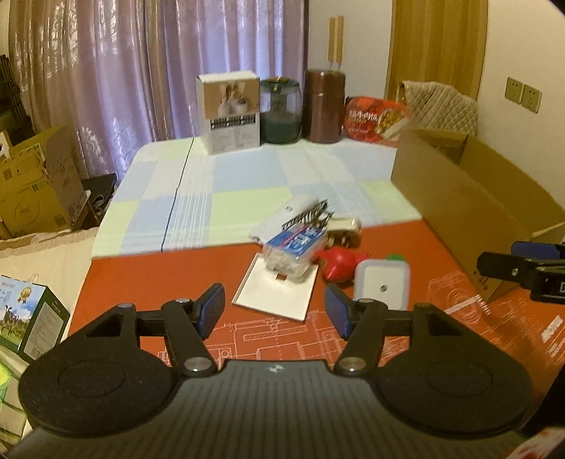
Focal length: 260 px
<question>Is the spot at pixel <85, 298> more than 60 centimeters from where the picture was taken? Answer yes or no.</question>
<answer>no</answer>
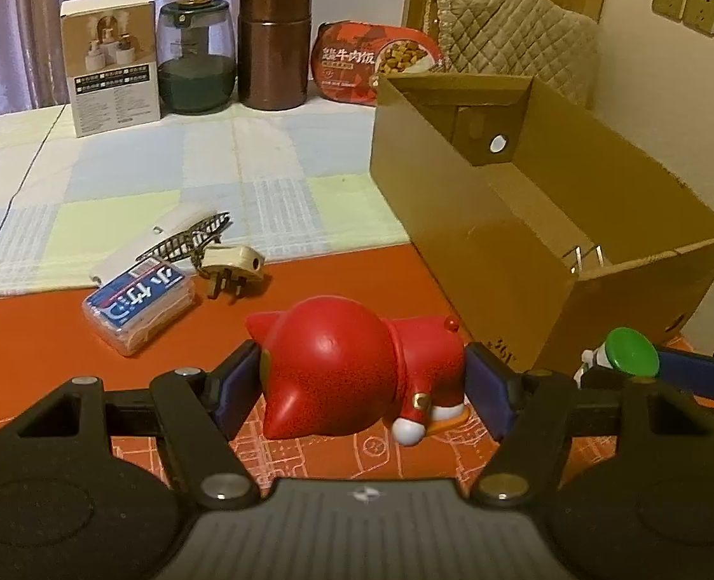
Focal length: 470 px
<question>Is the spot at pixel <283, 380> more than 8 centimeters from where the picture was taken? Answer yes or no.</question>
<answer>yes</answer>
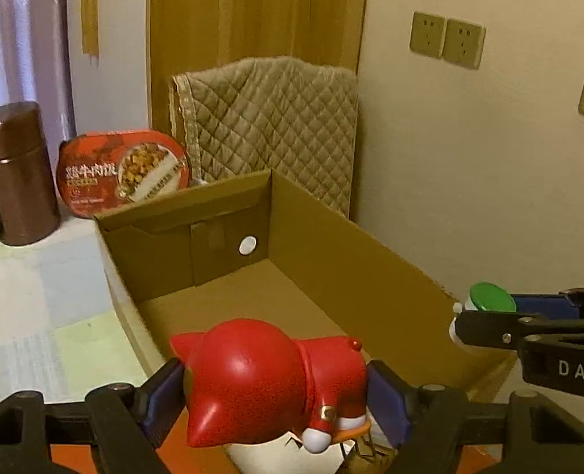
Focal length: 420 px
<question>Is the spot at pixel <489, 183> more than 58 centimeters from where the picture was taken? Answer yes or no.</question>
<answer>yes</answer>
